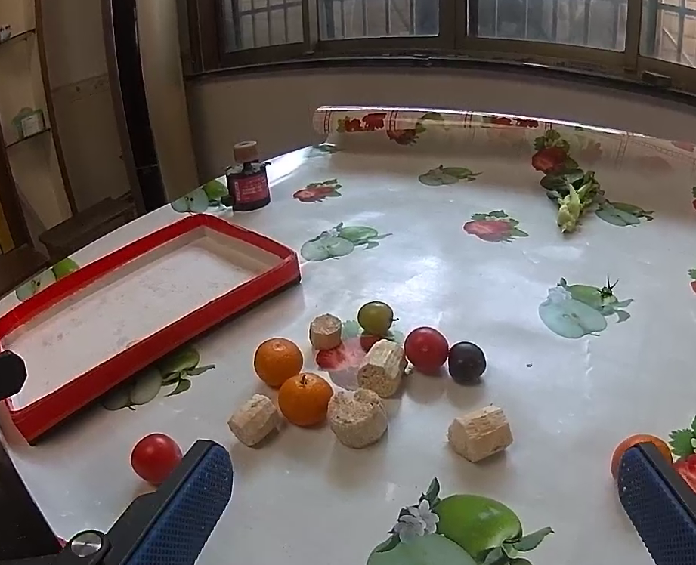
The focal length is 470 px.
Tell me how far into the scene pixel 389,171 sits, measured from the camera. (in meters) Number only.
0.72
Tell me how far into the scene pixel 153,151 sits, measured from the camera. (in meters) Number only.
1.98
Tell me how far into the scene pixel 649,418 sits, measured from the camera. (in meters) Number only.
0.25
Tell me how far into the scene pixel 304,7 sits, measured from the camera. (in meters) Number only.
1.74
